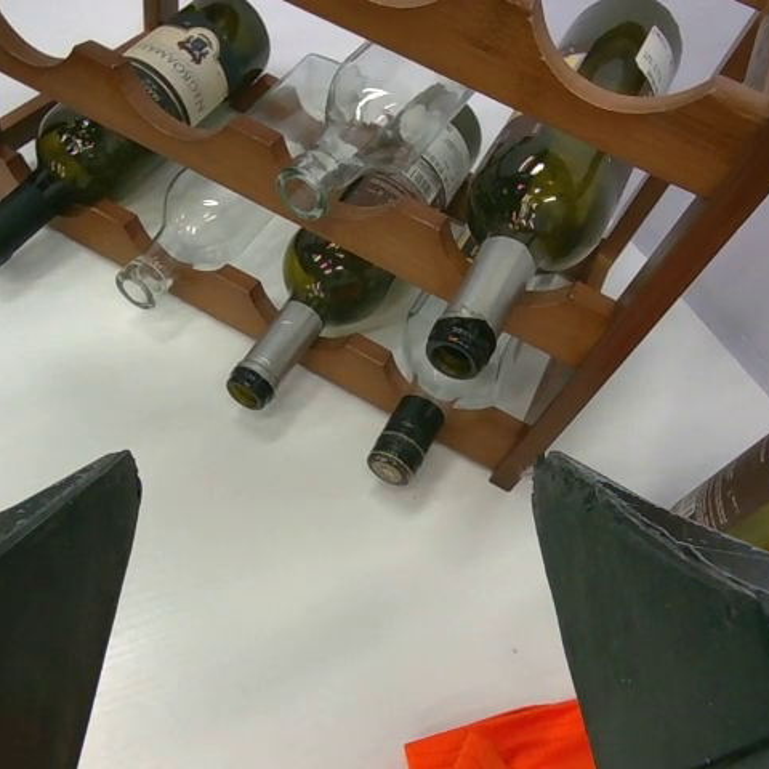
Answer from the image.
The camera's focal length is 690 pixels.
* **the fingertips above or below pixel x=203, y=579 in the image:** Above.
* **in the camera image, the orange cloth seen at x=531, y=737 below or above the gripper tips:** Below.
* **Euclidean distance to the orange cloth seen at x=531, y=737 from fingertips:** 27.2 cm.
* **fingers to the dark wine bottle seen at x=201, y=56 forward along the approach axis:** 42.4 cm.
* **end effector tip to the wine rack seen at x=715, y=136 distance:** 19.9 cm.
